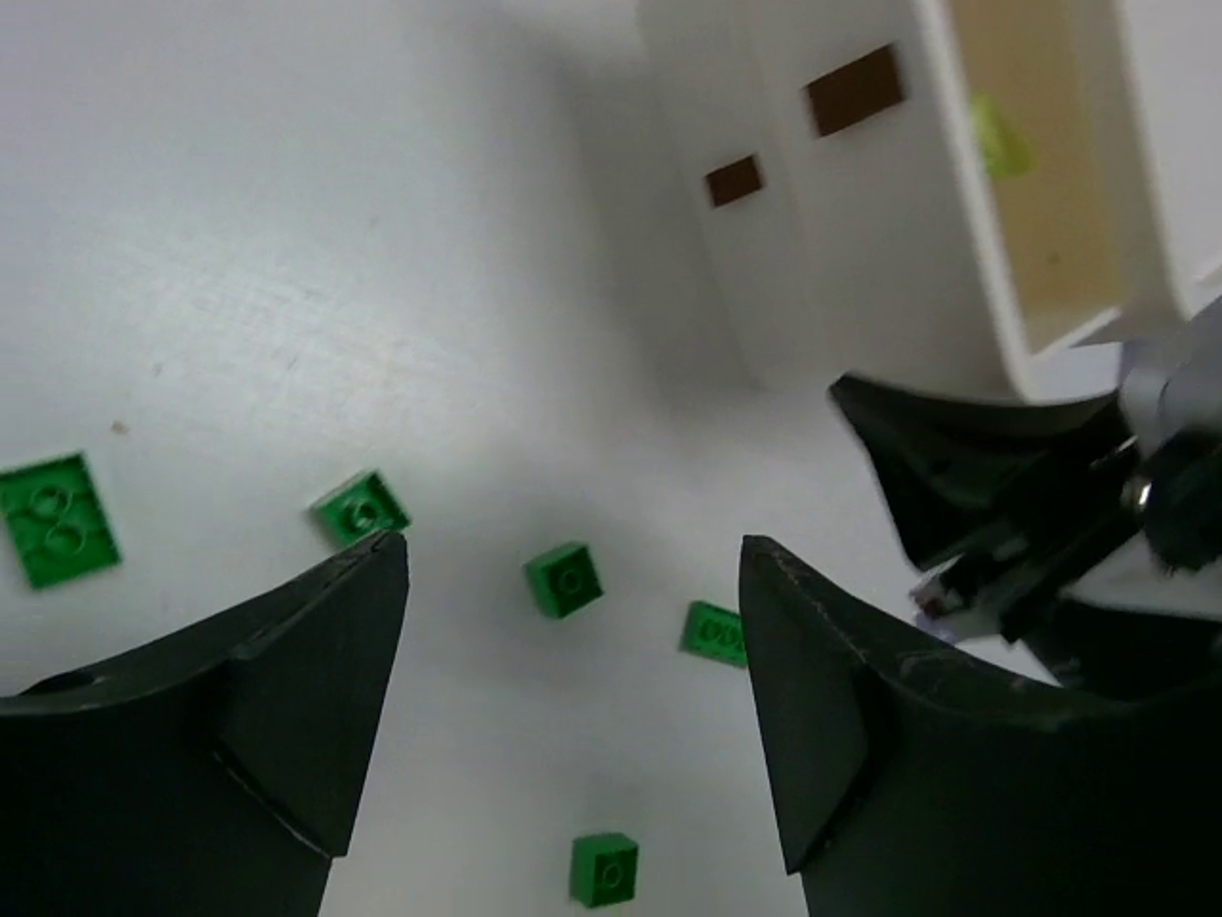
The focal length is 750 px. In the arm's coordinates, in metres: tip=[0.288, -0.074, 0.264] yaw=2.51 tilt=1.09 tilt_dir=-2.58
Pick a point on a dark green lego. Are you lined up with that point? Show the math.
Dark green lego: at (52, 511)
Where the gripper would land if lowered vertically: (287, 535)
Offset right in the image ≈ -0.091 m
Offset up in the image ≈ 0.010 m
Image right, in the arm's axes = (cos(yaw), sin(yaw)) = (cos(2.51), sin(2.51)) = (-0.807, 0.590)
Image up, in the arm's axes = (-sin(yaw), cos(yaw)) = (-0.590, -0.807)
Move = offset right × image right + offset up × image up = -0.091 × (-0.807, 0.590) + 0.010 × (-0.590, -0.807) = (0.068, -0.062) m
New position = tip + move = (0.288, -0.074) + (0.068, -0.062) = (0.356, -0.136) m
Length of the move = √(0.068² + (-0.062)²) = 0.092 m
Lined up (within 0.02 m)? 0.092 ≥ 0.02, so no
